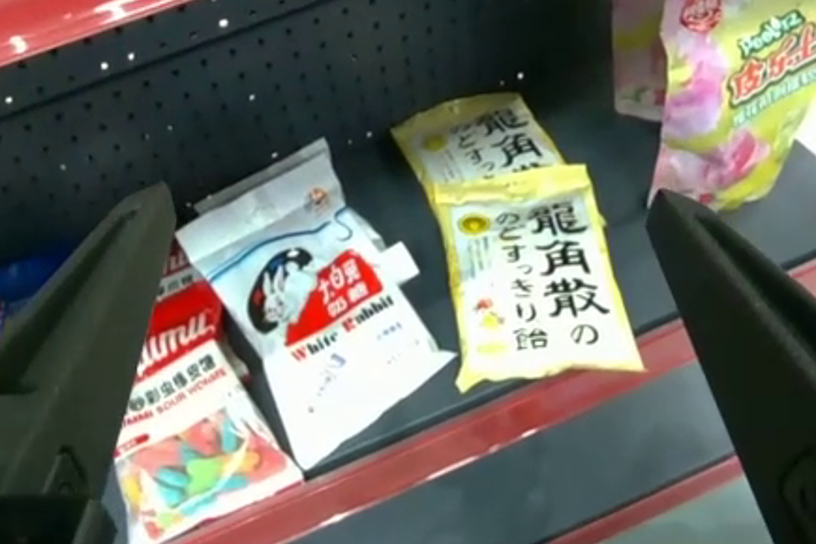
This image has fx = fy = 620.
<question>Would the yellow packet at pixel (539, 301) sit on the right once the photo is rotated through 180 degrees?</question>
<answer>No.</answer>
<question>Would a gripper entering from the right border of the photo reach the yellow packet at pixel (539, 301) sooner than one entering from the left border?</question>
<answer>Yes.</answer>
